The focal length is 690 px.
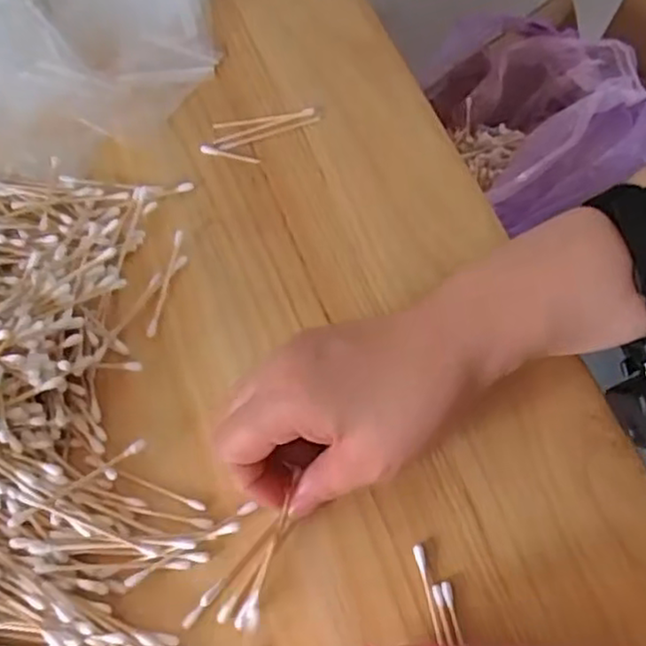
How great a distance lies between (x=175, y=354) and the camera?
386 mm

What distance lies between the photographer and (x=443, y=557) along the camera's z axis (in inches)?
12.49

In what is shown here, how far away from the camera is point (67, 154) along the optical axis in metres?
0.47

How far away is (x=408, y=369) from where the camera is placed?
0.29 meters

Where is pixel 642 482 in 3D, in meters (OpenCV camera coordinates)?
(0.153, 0.077, 0.324)

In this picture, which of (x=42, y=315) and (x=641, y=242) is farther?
(x=42, y=315)

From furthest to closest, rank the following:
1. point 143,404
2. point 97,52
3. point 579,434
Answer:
point 97,52 > point 143,404 > point 579,434

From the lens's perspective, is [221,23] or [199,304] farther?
[221,23]

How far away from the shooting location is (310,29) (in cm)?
51.7

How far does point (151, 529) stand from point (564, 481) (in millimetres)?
201

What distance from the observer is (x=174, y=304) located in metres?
0.41

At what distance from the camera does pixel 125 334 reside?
1.301 ft

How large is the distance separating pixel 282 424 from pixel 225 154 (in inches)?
9.32

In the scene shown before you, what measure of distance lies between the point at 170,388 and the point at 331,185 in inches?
6.49

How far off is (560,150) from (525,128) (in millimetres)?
206

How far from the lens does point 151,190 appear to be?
1.472 ft

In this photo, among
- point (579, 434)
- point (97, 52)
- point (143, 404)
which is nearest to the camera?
point (579, 434)

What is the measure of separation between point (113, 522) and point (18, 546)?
0.142 feet

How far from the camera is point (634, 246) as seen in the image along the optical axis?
293 mm

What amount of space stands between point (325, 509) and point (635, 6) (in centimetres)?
68.0

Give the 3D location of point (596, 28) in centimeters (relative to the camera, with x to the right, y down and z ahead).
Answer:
(34.2, -36.4, 87.4)

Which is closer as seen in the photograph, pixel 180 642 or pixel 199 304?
pixel 180 642

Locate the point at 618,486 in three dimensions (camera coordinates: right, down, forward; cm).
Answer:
(14.1, 7.9, 32.3)
